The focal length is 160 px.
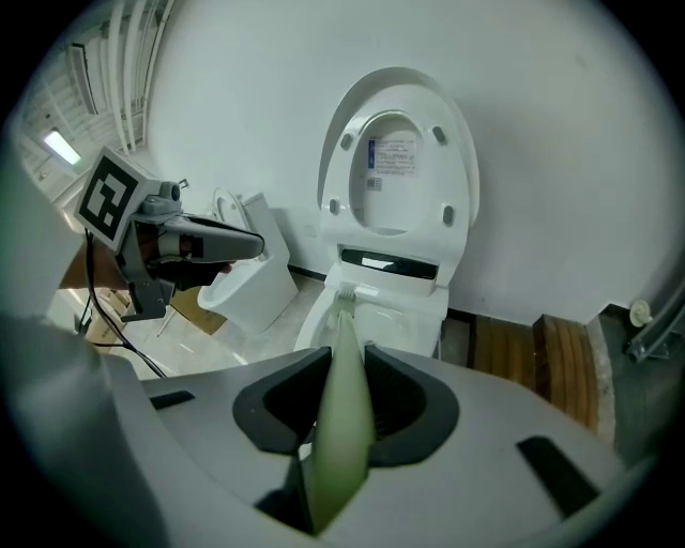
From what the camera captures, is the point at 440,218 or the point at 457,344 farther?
the point at 457,344

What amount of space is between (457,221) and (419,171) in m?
0.170

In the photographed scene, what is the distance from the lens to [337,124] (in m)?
0.356

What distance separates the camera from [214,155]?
0.855m

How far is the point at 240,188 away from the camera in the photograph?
3.163ft

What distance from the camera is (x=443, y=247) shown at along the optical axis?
13.61 inches

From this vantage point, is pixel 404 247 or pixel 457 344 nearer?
pixel 404 247

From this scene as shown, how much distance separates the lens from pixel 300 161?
629mm

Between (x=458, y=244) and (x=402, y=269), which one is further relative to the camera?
(x=402, y=269)

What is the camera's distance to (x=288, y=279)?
1051 millimetres

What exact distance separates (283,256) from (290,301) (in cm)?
36.2

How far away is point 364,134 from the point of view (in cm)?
34.7

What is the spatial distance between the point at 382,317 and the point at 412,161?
1.749 ft

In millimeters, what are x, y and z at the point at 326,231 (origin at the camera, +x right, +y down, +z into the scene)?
(-61, -118, 493)

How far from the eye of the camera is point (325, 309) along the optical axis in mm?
530

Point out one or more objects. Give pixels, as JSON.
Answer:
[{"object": "pale green handle", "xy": [346, 419]}]

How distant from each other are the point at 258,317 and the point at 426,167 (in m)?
1.084

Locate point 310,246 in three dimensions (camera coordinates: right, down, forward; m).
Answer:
(-0.226, -0.146, 1.005)
